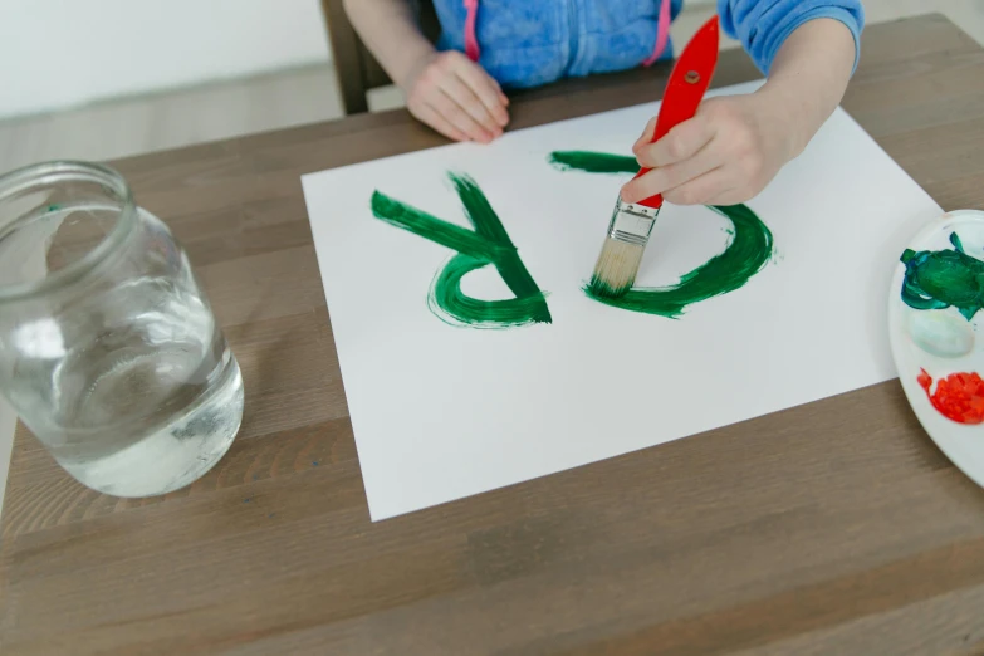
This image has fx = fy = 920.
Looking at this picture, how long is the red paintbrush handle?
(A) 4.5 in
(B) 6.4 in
(A)
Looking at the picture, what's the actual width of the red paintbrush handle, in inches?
0.8 in
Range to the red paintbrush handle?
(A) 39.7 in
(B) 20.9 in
(B)
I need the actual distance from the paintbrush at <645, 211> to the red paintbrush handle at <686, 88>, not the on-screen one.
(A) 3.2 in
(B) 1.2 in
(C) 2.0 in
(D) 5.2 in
(A)
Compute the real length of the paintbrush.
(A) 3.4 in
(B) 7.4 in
(B)
